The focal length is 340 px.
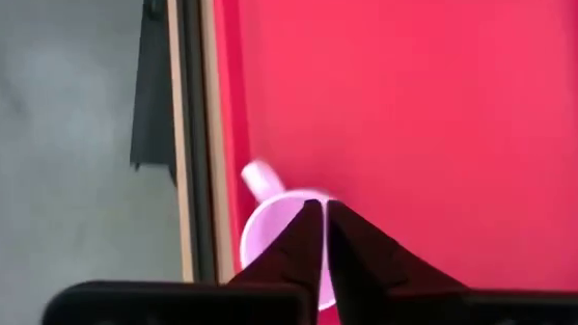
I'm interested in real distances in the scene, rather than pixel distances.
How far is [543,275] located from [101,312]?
0.377 m

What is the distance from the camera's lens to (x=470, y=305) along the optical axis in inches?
1.39

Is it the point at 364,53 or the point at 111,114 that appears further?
the point at 111,114

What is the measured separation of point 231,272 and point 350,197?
12.9 centimetres

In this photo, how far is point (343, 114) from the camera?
31.6 cm

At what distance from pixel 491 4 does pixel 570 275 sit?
25.6 cm

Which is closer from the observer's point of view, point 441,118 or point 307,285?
point 307,285

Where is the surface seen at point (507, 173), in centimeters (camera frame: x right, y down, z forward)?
(20.0, 1.0, 30.9)

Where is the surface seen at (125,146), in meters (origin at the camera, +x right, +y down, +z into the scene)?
(-0.629, -0.060, 1.271)

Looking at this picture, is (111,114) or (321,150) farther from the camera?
(111,114)

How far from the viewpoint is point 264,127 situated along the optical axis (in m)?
0.320

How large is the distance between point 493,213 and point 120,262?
1292 mm

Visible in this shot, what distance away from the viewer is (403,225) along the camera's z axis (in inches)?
12.30

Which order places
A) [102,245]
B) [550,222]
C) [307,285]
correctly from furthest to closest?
[102,245] → [550,222] → [307,285]

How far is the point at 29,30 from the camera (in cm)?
132.1

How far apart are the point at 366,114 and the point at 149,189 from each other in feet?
3.691

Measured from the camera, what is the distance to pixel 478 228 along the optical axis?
0.309 meters

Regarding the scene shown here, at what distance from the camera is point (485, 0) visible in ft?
1.021

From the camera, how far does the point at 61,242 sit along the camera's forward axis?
1.266 metres

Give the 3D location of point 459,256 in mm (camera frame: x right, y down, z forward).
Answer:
(156, 87, 310)

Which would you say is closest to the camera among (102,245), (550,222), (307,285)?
(307,285)

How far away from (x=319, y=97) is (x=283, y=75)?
0.040m

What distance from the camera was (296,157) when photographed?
31.8 centimetres
